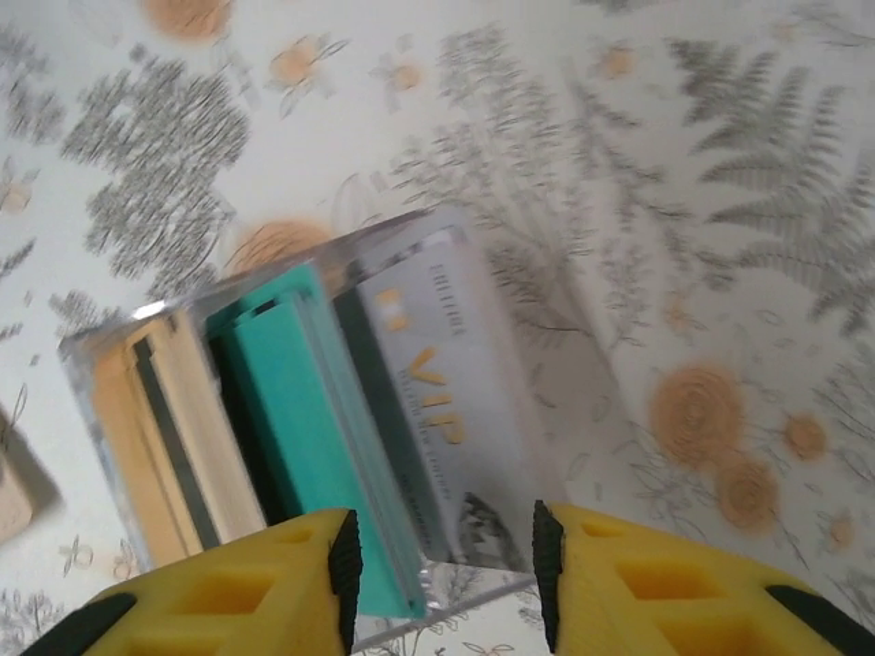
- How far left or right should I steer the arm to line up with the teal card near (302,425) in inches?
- Left 1.5 inches.
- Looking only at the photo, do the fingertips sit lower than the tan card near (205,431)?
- Yes.
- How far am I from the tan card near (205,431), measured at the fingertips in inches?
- About 2.9 inches.
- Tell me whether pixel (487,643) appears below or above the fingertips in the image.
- Below.
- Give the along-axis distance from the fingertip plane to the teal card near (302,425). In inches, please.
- About 1.9 inches.
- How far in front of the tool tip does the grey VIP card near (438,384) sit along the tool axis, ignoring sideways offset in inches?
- About 2.0 inches.
